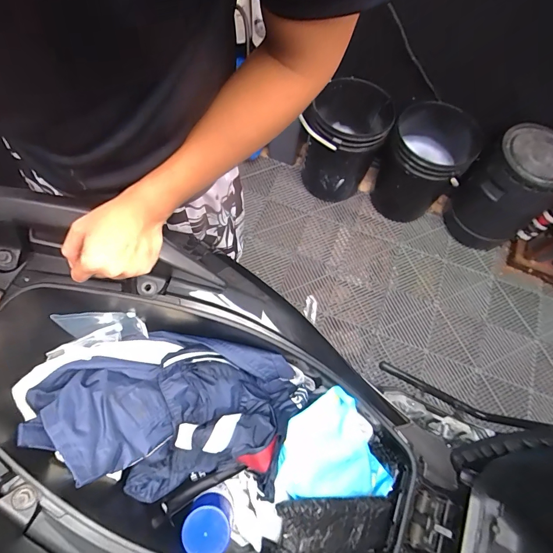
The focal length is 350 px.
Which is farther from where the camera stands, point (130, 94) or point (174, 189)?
point (174, 189)

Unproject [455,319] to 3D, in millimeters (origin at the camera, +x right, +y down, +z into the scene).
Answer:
(710, 170, 1393)

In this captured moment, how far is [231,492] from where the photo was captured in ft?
1.776

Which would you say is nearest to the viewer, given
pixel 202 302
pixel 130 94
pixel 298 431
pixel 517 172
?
pixel 130 94

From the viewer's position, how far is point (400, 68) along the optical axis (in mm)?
1194

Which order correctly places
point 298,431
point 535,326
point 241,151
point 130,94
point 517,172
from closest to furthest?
point 130,94
point 241,151
point 298,431
point 517,172
point 535,326

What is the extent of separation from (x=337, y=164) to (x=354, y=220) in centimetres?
28.7

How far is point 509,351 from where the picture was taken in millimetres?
1340

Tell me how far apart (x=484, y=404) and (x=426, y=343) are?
286mm

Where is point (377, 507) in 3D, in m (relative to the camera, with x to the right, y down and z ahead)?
(0.167, 0.383, 0.581)

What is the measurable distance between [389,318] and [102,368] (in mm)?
1111

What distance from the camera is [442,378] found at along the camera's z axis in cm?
129.3

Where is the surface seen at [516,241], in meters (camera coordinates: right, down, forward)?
(0.957, -0.138, 1.403)

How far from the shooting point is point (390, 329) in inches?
53.80

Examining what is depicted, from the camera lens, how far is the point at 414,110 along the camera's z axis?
1238mm

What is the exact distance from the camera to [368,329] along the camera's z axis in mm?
1352

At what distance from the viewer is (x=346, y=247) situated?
4.801 feet

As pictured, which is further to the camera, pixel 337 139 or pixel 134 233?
pixel 337 139

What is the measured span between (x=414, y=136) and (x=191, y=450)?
119.1cm

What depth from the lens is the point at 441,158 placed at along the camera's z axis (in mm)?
1309

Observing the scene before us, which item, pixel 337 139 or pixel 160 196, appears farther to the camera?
pixel 337 139

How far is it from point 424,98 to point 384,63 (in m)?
0.186

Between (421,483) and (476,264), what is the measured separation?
1.127 metres
